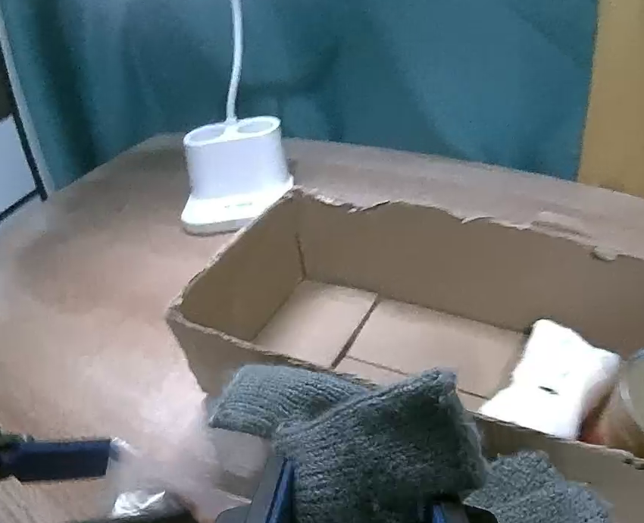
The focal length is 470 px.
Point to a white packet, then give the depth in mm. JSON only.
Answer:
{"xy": [558, 382], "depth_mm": 186}

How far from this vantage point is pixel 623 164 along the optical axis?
0.403 meters

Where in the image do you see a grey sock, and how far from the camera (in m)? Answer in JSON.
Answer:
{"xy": [384, 458], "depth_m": 0.100}

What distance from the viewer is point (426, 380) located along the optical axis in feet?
0.321

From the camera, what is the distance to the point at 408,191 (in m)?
0.443

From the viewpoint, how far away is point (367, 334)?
0.881 feet

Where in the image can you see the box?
[248, 336]

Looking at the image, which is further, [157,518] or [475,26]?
[475,26]

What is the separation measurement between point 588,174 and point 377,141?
24.3cm

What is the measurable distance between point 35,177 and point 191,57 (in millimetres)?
283

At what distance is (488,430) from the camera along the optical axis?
139 mm

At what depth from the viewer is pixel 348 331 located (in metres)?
0.272

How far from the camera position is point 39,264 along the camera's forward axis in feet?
1.358

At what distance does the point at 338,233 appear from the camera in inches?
11.30

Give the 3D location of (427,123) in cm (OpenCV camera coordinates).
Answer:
(11.4, -15.6, 49.8)

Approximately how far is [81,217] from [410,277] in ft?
1.298

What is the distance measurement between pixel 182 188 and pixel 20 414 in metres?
0.310

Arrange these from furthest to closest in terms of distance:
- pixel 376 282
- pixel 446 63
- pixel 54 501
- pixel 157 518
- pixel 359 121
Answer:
1. pixel 359 121
2. pixel 446 63
3. pixel 376 282
4. pixel 54 501
5. pixel 157 518

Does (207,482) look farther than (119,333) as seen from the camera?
No

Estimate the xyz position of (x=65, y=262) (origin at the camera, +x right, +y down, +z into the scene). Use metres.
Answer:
(-0.248, -0.009, 0.407)
